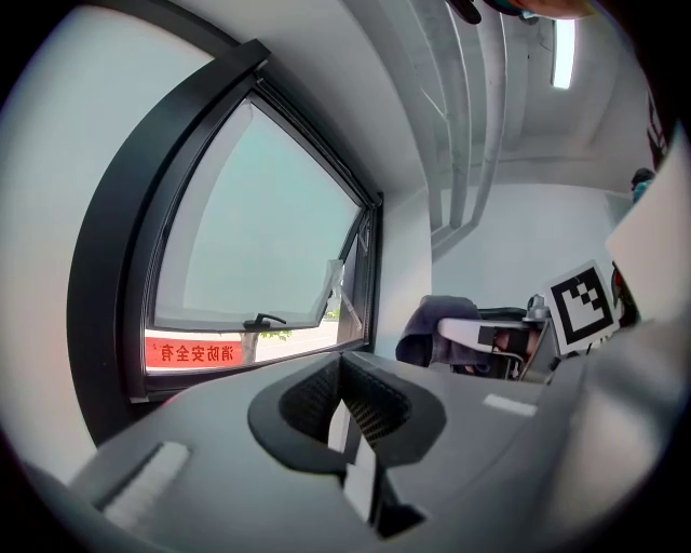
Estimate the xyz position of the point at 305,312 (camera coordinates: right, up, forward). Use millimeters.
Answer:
(-203, -211, 872)

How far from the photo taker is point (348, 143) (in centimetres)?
61.0

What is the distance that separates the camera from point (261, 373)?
0.072 m

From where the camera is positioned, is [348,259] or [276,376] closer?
[276,376]

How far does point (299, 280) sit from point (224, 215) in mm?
436

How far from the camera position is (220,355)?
3117 millimetres

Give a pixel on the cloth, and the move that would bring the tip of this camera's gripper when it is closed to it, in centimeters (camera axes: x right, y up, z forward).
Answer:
[429,328], offset (10.3, -1.6, 7.8)

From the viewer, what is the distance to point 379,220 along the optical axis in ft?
2.950

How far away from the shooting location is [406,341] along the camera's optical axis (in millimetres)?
211

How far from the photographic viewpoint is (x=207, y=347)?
2.900 m

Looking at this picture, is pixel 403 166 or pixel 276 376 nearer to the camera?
pixel 276 376

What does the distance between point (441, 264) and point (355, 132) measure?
160.7cm

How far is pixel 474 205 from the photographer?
1.275 meters

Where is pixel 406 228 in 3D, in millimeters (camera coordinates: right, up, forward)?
(347, 248, 825)

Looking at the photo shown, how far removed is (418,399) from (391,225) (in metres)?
0.919

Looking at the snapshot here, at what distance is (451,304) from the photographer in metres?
0.185

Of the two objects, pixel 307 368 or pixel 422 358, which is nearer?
pixel 307 368

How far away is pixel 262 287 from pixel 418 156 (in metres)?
0.915
